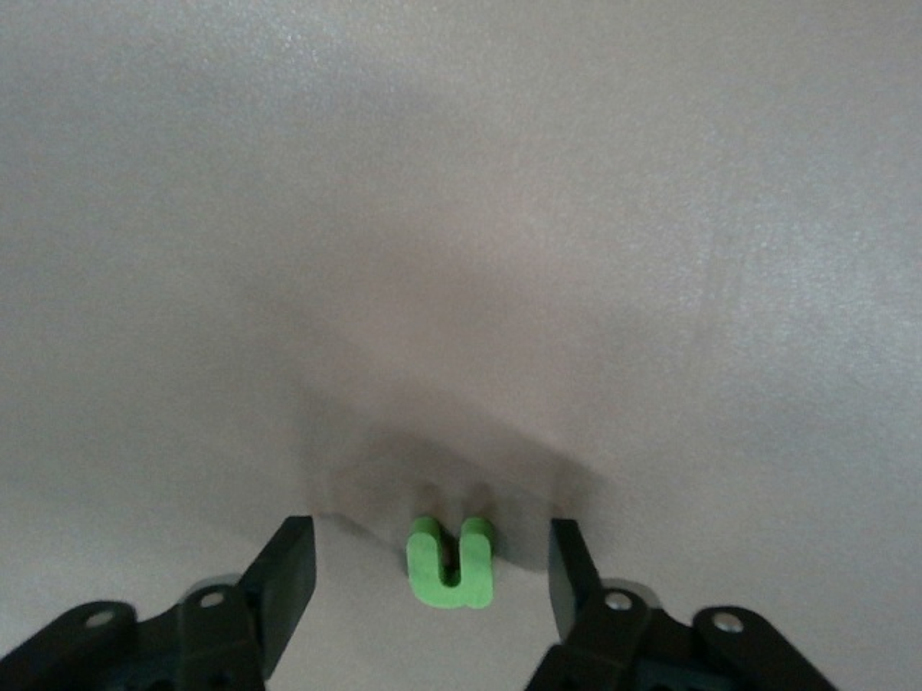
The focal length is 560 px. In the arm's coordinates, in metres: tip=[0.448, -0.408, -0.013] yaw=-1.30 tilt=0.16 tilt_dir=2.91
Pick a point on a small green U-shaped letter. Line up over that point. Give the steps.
Small green U-shaped letter: pixel (440, 586)
Where the gripper would land: (430, 562)
Gap right in the image ≈ 0.003 m
Gap up in the image ≈ 0.000 m
Image right, in the arm's axes = (cos(yaw), sin(yaw)) = (cos(-1.30), sin(-1.30)) = (0.267, -0.964)
Image up, in the arm's axes = (-sin(yaw), cos(yaw)) = (0.964, 0.267)
Move = gap right × image right + gap up × image up = 0.003 × (0.267, -0.964) + 0.000 × (0.964, 0.267) = (0.001, -0.003) m
Target = tip + move = (0.448, -0.408) + (0.001, -0.003) = (0.449, -0.411) m
Length of the move = √(0.001² + (-0.003)²) = 0.003 m
Already lined up (within 0.02 m)? 0.003 < 0.02, so yes
